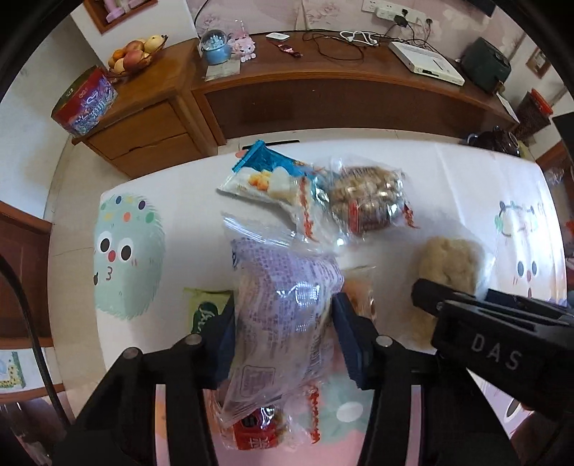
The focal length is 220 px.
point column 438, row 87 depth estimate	22.2 in
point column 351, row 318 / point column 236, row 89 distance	32.2 in
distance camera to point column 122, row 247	6.2 in
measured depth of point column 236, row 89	24.9 in
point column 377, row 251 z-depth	5.8 in
